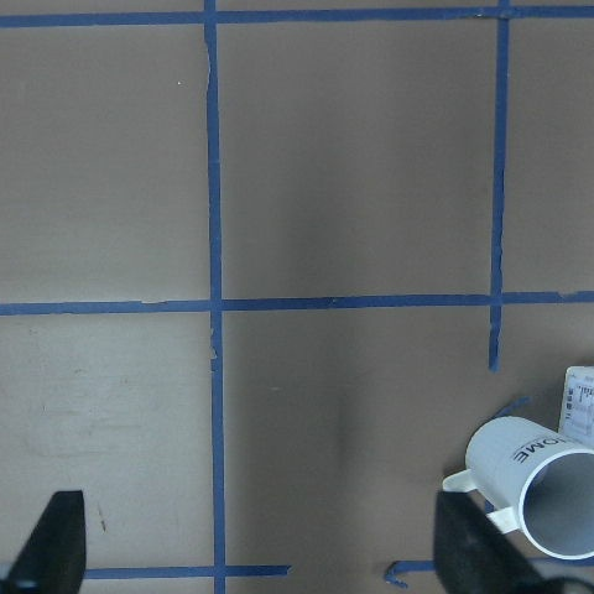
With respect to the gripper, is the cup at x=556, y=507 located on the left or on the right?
Right
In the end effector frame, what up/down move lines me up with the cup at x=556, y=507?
144 mm down
